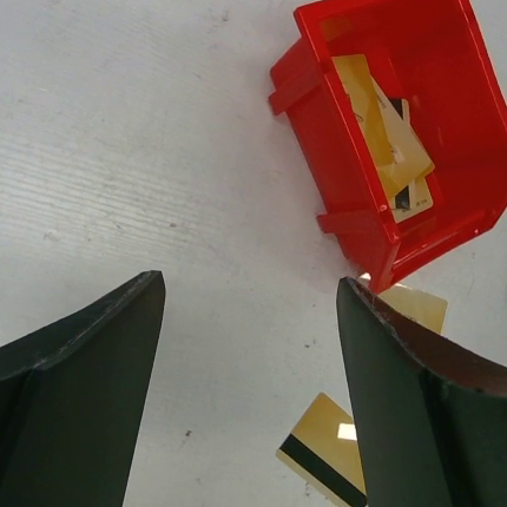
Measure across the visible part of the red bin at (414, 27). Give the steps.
Real size ≈ 12.9 cm
Edge pixels: (306, 161), (499, 90)
Size in the image = √((499 - 306)² + (161 - 90)²) = 206 px
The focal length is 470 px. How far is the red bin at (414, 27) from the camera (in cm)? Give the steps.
Distance from the camera = focal length × real size / size in the image = 470 × 12.9 / 206 = 29.4 cm
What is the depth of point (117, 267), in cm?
28.5
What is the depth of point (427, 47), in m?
0.32
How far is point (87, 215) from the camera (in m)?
0.28
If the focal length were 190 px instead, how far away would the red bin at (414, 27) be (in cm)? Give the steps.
Distance from the camera = focal length × real size / size in the image = 190 × 12.9 / 206 = 11.9 cm
